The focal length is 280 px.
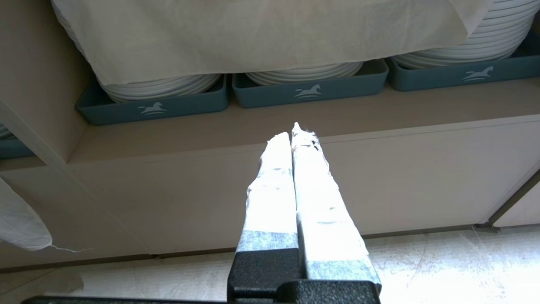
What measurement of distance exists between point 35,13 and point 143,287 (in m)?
0.620

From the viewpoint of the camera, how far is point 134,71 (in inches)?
16.55

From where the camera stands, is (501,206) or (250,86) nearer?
(250,86)

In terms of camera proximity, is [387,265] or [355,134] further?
[387,265]

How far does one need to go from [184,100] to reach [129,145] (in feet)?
0.376

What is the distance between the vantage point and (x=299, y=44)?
399 millimetres

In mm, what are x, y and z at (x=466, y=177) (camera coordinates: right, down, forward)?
(368, 48, 523)

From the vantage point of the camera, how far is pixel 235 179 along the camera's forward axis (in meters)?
0.483

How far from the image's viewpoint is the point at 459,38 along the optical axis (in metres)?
0.380

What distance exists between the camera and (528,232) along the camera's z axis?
68.0 centimetres

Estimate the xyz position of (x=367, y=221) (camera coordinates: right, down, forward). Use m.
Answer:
(0.218, 0.155, 0.626)

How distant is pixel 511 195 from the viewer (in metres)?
0.586

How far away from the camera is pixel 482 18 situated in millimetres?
356

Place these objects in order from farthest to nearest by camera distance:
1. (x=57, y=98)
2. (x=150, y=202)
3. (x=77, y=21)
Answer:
(x=150, y=202), (x=57, y=98), (x=77, y=21)

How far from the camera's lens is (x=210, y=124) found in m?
0.465

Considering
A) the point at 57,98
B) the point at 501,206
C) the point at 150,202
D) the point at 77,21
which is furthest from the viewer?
the point at 501,206

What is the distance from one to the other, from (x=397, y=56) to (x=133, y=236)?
635mm

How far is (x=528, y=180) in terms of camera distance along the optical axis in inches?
21.56

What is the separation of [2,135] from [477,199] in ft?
2.887

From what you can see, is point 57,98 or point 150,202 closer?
point 57,98

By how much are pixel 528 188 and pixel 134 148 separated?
74.6 cm

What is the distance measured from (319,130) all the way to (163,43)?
25.8cm

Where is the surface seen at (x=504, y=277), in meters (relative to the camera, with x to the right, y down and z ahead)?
(0.526, 0.281, 0.624)
